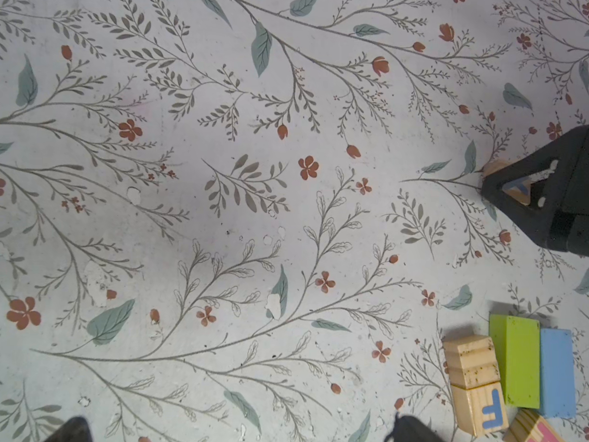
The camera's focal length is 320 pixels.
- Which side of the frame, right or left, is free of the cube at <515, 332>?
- Left
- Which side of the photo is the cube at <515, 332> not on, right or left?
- Left
